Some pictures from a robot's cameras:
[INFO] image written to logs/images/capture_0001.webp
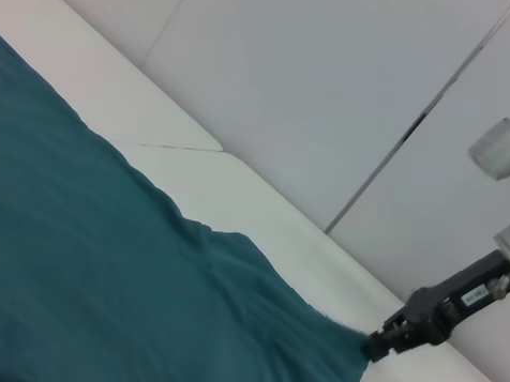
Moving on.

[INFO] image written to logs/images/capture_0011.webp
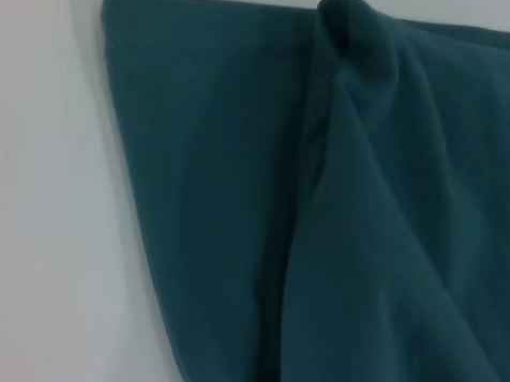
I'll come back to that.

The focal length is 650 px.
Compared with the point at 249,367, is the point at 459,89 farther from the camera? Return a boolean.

True

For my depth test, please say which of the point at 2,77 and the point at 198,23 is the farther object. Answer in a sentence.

The point at 198,23, it's more distant.

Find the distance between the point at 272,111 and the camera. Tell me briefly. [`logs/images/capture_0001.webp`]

About 35.4 in.

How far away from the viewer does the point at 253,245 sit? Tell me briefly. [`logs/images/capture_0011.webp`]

8.9 in from the camera.

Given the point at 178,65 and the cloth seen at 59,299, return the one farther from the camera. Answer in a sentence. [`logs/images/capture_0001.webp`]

It's the point at 178,65.

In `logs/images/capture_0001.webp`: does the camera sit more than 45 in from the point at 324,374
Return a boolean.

False

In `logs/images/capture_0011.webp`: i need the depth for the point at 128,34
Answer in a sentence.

I'd say 9.4 in.

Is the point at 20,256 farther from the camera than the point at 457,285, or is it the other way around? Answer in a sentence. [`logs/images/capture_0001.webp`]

The point at 457,285 is more distant.

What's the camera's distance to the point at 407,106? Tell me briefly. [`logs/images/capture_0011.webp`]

Roughly 10.5 in.

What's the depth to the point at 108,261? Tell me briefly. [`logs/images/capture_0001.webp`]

18.3 in, roughly.

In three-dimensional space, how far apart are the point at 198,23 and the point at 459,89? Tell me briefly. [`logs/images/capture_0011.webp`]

Approximately 4.7 in.

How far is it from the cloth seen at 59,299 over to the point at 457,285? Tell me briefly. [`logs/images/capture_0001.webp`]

Straight line: 12.5 in.

